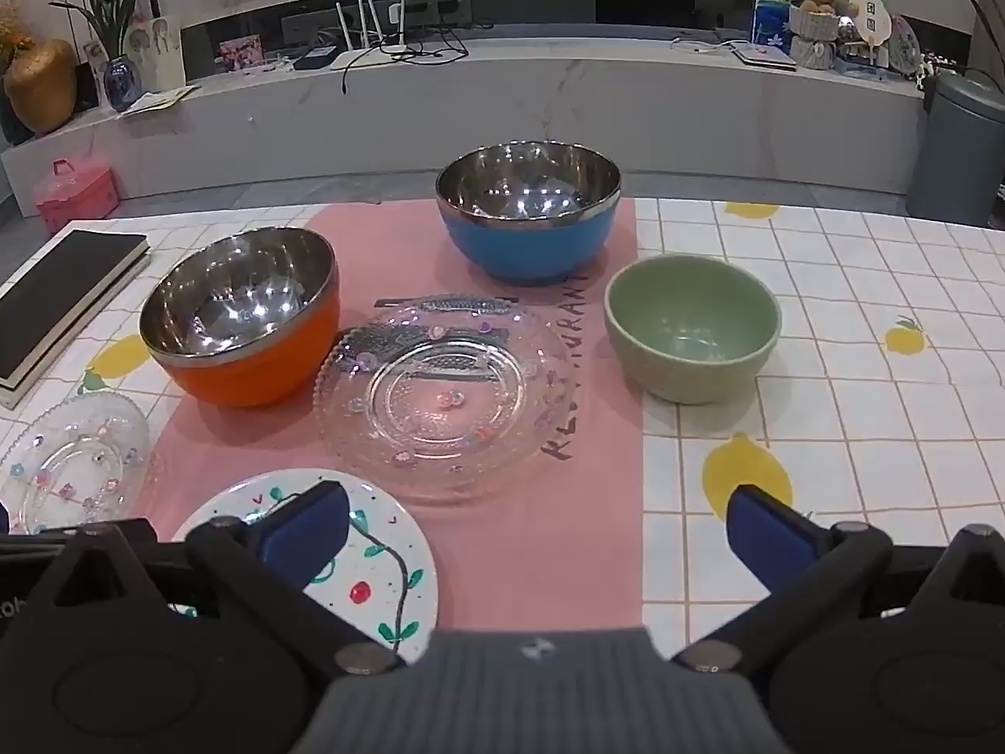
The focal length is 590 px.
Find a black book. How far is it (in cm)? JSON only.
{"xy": [72, 275], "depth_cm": 42.5}
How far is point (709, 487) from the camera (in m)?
0.286
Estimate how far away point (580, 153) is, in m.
0.426
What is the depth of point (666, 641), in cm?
22.6
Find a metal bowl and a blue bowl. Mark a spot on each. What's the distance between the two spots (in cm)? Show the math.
Metal bowl: pixel (242, 320), depth ≈ 34.8 cm
Blue bowl: pixel (525, 229), depth ≈ 35.6 cm
Difference in the image plane ≈ 19.2 cm
Depth difference = 35.6 - 34.8 = 0.8 cm
Distance = √(difference in the image plane² + depth difference²) = √(19.2² + 0.8²) = 19.2 cm
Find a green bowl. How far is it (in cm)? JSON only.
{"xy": [690, 324], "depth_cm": 35.4}
